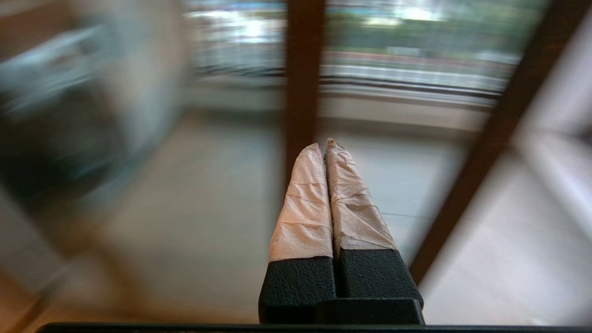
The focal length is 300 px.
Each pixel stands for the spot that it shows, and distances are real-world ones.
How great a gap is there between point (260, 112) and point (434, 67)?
128.4cm

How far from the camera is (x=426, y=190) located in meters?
1.839

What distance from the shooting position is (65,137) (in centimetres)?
137.1

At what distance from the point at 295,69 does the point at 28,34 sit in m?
1.313

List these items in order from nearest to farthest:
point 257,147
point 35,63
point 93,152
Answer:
point 35,63, point 93,152, point 257,147

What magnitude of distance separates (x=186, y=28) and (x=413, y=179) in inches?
70.73

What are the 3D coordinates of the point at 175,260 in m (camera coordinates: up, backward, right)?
(-0.419, -1.445, -0.579)

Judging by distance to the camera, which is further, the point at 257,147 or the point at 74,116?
the point at 257,147

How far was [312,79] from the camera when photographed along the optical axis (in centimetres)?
40.1

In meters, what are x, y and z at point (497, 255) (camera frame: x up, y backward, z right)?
(-0.416, -1.514, 1.028)

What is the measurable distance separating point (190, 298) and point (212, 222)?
416 mm

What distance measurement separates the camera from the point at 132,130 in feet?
5.862

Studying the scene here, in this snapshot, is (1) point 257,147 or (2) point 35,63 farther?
(1) point 257,147

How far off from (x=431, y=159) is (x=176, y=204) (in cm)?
166.9

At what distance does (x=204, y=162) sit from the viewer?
6.384 ft

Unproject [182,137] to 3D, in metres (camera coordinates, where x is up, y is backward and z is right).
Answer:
(0.255, -2.121, -0.798)

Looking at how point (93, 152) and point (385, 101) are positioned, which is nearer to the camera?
point (93, 152)

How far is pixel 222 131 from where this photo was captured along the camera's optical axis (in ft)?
7.186

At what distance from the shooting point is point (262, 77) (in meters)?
2.202

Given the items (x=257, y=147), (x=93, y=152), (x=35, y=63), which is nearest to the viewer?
(x=35, y=63)

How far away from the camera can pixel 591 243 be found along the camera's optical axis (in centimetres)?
158.7

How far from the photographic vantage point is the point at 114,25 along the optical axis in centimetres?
155.1

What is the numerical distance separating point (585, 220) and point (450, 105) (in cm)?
101.5
